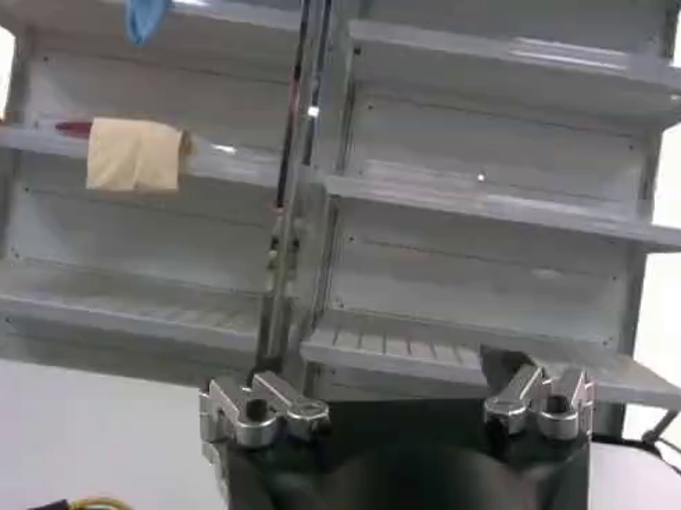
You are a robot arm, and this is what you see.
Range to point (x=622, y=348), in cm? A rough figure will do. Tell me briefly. The depth is 129cm.
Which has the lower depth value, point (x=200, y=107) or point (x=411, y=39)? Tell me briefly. Point (x=411, y=39) is nearer the lens.
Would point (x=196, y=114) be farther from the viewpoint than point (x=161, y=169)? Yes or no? Yes.
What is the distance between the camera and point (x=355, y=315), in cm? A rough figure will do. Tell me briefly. Around 135cm.
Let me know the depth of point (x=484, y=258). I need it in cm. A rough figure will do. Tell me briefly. About 133cm.
